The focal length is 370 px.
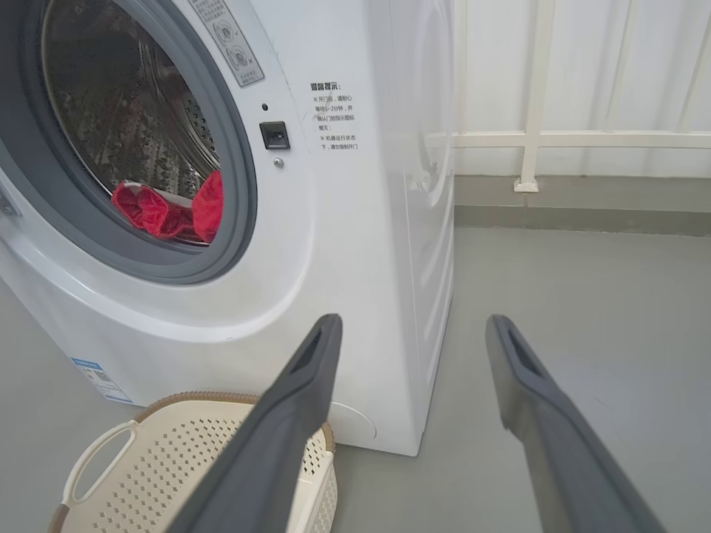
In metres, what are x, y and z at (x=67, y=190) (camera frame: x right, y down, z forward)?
(-0.335, -0.089, 0.458)

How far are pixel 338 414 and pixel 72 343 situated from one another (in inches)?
16.41

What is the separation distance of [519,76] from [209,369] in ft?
2.859

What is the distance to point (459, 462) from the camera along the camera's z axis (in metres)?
0.475

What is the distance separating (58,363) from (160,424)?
46.6 cm

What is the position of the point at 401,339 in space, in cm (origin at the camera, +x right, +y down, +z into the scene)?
(4.5, 7.1, 35.3)

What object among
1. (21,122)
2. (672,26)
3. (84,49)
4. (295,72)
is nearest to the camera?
(295,72)

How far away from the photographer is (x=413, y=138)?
0.326 meters

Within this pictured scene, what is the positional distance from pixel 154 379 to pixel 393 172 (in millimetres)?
490

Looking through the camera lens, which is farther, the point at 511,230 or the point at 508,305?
the point at 511,230

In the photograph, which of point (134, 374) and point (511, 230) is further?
point (511, 230)

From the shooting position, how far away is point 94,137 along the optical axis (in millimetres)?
512

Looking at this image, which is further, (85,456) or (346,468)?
(346,468)

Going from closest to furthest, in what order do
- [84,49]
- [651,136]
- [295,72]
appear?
[295,72] → [84,49] → [651,136]

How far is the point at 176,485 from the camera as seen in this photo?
0.519 metres

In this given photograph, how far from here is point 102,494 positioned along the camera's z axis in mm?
437

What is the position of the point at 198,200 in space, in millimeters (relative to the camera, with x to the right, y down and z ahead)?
(-184, -78, 453)

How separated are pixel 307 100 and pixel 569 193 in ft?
2.902

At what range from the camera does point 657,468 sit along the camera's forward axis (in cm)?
41.1

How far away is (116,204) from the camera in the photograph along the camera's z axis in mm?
482

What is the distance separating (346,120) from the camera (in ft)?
0.815

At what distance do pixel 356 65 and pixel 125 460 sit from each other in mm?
516

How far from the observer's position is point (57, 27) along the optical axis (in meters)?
0.408
